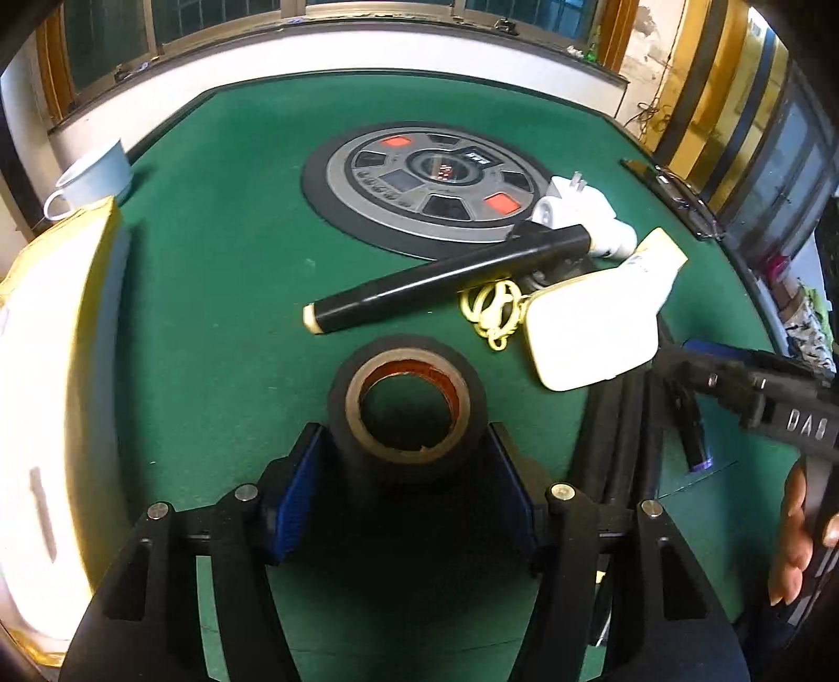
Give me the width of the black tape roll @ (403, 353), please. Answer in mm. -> Approximately 60 millimetres.
